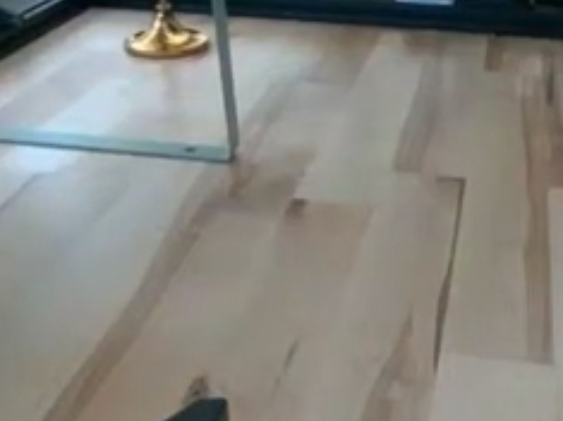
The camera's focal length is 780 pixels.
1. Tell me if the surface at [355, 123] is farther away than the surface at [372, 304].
yes
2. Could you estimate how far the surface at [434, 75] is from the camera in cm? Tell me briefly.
58cm or so.
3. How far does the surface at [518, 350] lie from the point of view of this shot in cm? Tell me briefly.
Close to 30cm.
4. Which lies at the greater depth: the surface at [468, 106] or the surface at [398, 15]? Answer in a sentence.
It's the surface at [398, 15].
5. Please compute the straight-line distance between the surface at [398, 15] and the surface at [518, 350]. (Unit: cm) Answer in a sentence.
I get 44cm.
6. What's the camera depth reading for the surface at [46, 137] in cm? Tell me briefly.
49cm or so.
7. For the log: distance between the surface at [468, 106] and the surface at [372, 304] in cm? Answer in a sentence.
I get 24cm.
